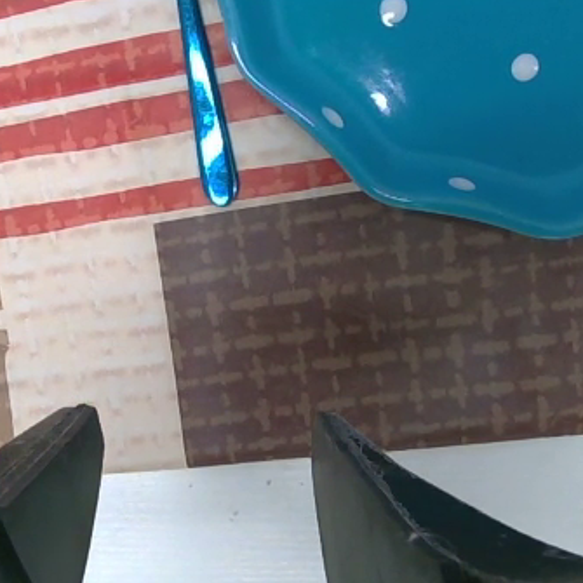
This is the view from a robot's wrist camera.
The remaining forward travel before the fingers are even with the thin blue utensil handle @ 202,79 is 4.5 inches.
